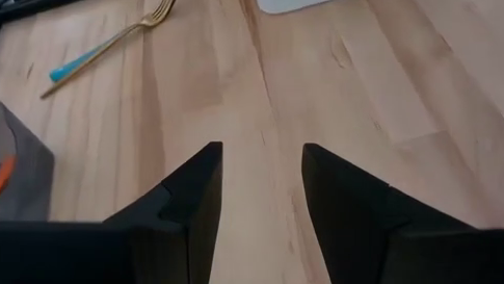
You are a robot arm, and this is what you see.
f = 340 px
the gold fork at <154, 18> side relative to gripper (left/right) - Left
